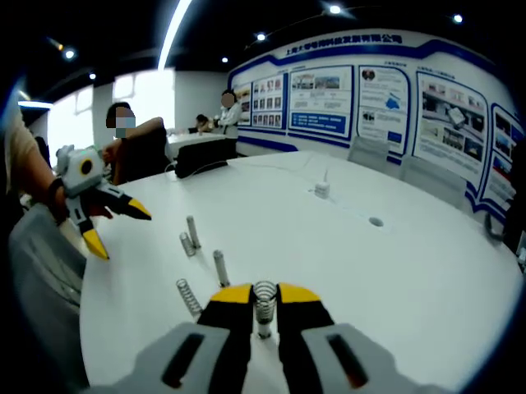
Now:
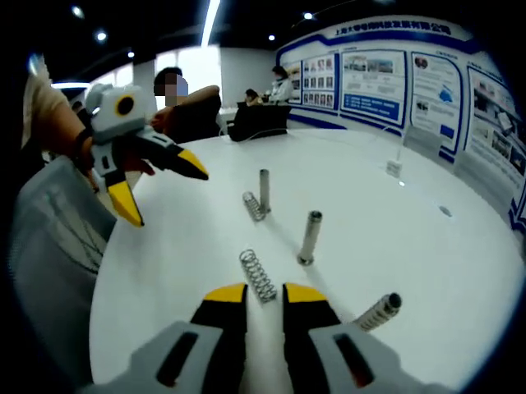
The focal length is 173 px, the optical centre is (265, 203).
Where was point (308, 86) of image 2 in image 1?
[257, 108]
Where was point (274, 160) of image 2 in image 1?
[213, 194]
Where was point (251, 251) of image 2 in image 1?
[184, 280]
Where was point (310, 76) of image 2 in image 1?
[259, 98]
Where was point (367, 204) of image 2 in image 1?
[287, 230]
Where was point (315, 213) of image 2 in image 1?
[217, 253]
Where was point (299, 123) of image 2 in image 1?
[248, 145]
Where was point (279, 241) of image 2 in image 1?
[207, 269]
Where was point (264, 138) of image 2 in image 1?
[206, 171]
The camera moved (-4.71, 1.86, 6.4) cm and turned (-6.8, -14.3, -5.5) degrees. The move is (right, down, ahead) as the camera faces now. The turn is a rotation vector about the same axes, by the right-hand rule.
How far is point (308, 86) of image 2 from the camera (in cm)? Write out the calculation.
Match in image 1: (257, 108)
Lens distortion: too large to triangulate
Estimated depth ≈ 287.5 cm
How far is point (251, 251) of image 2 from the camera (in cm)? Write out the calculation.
Match in image 1: (184, 280)
Lens distortion: too large to triangulate
Estimated depth ≈ 17.0 cm
